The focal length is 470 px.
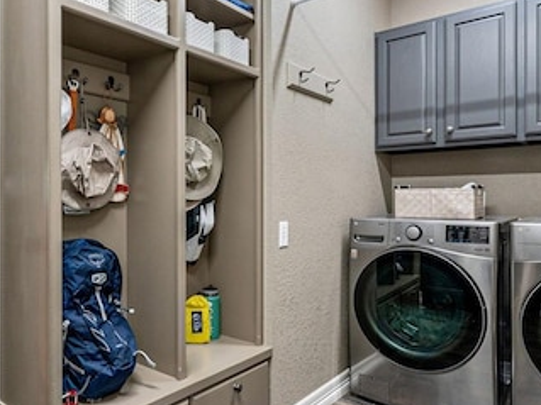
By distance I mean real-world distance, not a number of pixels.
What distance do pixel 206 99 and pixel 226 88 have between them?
0.39 feet

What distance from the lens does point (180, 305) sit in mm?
1694

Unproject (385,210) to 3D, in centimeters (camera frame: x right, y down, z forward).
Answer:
(74, 5, 330)

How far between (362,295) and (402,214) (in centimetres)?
50

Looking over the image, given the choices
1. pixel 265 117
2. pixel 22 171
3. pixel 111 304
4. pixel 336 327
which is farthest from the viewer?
pixel 336 327

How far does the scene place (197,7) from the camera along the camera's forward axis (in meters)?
2.00

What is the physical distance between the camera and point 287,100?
88.4 inches

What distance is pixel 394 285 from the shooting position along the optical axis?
8.37 feet

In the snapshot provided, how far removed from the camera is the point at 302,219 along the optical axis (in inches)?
93.5

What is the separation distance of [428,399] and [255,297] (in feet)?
3.47

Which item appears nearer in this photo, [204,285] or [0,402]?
[0,402]

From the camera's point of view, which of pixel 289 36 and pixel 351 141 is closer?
pixel 289 36

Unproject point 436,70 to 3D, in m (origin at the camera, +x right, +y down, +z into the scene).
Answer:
(0.93, -0.77, 2.85)

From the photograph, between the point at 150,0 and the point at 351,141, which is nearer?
the point at 150,0

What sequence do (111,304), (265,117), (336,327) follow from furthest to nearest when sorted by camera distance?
(336,327)
(265,117)
(111,304)

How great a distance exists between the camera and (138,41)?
1.60m

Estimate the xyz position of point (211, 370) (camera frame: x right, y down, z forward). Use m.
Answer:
(-0.24, 0.65, 1.80)

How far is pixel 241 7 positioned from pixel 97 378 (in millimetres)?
1615

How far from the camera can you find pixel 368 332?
2629 mm

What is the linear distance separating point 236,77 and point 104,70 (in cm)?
60

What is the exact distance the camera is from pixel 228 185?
7.20 feet

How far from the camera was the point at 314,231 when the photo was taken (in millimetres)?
2469

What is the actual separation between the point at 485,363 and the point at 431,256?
1.72ft
